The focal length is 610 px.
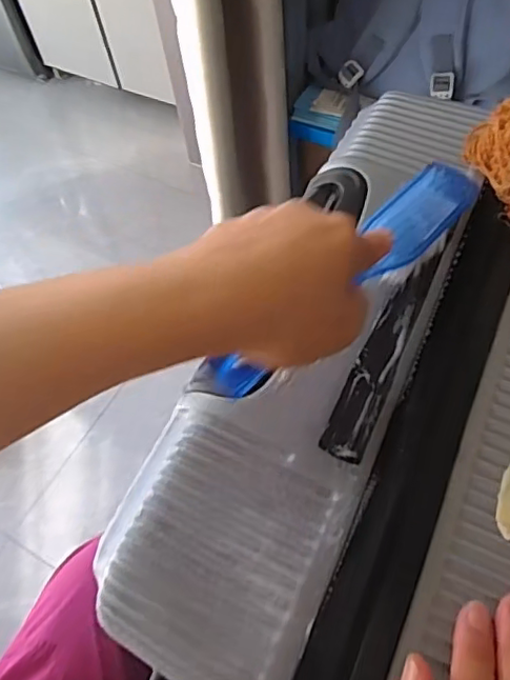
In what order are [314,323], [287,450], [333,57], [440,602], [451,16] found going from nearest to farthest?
1. [314,323]
2. [440,602]
3. [287,450]
4. [451,16]
5. [333,57]

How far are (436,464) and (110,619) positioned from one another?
17.9 cm

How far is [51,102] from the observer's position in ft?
5.17

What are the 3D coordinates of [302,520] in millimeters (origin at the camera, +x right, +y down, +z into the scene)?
(25, 88, 324)

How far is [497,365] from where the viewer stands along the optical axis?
14.11 inches

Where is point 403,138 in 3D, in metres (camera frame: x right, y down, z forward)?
(0.116, -0.157, 0.455)

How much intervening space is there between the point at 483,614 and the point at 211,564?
126 millimetres

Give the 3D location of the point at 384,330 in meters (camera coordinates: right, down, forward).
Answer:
(0.075, -0.008, 0.352)

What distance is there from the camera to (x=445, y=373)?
13.97 inches

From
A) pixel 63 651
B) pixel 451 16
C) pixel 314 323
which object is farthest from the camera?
pixel 451 16

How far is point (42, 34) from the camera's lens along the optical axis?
1.48 metres

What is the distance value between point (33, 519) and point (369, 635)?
2.916ft

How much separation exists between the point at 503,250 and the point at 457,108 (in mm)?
146

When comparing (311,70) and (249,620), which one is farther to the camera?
(311,70)

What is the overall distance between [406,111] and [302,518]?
0.32 metres

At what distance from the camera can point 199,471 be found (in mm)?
336

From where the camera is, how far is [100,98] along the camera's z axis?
5.139ft

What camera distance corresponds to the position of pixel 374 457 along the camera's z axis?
339 millimetres

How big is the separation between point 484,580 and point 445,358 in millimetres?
116

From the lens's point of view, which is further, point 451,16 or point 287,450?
point 451,16

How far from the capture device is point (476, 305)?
1.234 feet

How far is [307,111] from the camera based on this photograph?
91.5 centimetres

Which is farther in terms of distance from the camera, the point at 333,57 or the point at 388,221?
the point at 333,57
